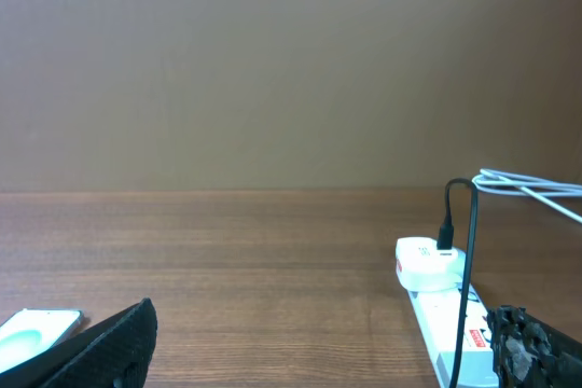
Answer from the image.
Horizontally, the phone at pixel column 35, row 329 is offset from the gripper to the left.
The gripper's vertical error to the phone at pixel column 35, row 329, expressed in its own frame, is 18.1 cm down.
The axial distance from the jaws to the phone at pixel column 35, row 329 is 17.0 cm.
